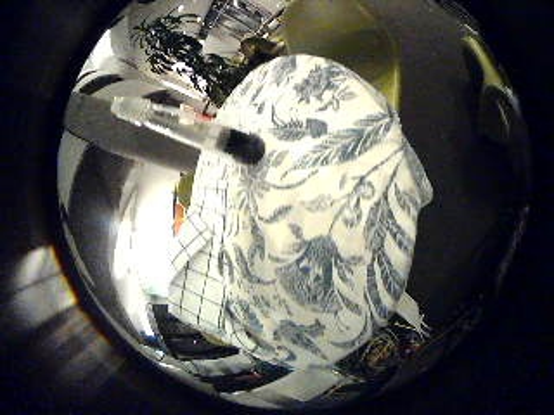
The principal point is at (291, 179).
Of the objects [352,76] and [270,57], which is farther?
[270,57]

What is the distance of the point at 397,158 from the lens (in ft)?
0.27

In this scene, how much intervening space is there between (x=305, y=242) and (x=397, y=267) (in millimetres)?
82

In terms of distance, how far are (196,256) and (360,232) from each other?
361 millimetres

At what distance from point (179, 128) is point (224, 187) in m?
0.18

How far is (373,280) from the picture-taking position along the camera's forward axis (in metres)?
0.07

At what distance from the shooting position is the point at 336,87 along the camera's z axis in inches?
5.10

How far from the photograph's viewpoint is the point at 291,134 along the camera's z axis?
0.531ft

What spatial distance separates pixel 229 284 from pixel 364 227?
291 millimetres

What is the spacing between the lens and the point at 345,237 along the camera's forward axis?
95mm

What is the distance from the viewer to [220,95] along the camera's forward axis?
57.76 inches

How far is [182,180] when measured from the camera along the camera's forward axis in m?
1.13

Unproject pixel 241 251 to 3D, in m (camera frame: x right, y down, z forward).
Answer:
(-0.089, 0.130, 0.186)

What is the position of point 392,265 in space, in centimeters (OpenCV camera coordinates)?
(6.9, 6.6, 6.6)

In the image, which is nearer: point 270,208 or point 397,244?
point 397,244

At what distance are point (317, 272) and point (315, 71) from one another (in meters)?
0.24

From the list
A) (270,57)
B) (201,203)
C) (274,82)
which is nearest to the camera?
(274,82)

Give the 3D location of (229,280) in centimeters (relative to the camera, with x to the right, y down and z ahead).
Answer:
(-13.6, 22.2, 20.0)

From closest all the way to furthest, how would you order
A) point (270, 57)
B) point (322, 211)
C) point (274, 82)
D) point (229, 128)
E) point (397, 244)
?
point (397, 244), point (322, 211), point (229, 128), point (274, 82), point (270, 57)

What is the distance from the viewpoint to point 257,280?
14.9 centimetres

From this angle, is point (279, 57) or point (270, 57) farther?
point (270, 57)

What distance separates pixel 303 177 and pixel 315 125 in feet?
0.19

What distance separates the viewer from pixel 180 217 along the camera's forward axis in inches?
127.10
